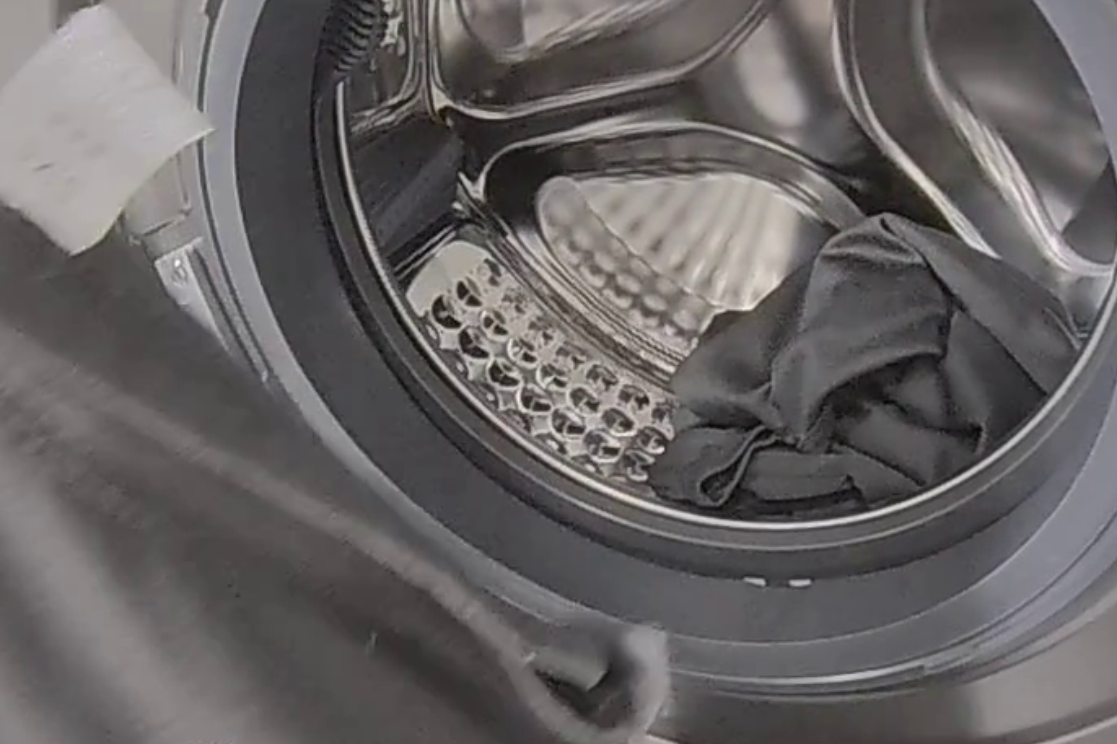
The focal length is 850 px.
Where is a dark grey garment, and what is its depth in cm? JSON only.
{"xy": [897, 358], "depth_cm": 34.6}
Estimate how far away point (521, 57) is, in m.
0.536
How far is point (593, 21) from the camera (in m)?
0.496
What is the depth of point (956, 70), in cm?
41.1
